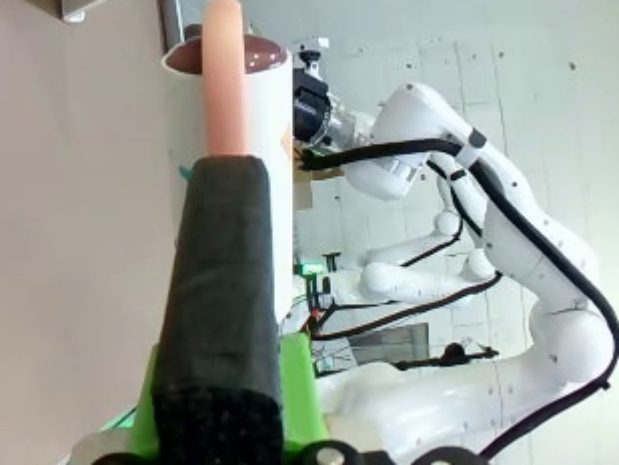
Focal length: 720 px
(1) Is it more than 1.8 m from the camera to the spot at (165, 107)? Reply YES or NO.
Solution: NO.
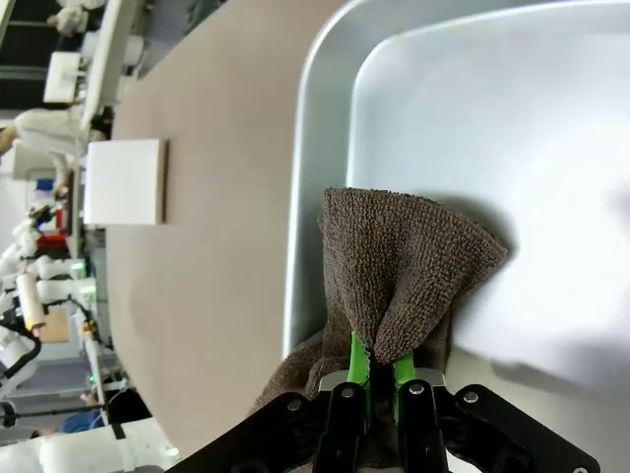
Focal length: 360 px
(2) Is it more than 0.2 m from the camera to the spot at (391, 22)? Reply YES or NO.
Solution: NO.
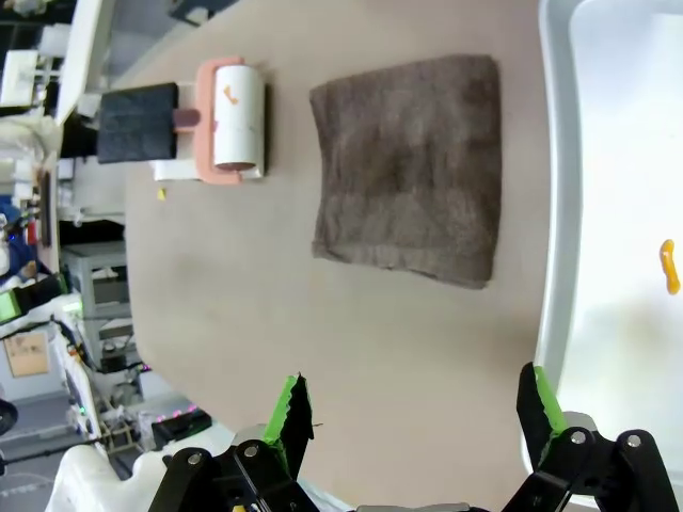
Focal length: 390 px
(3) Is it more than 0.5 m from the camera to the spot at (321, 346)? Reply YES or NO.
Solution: NO.
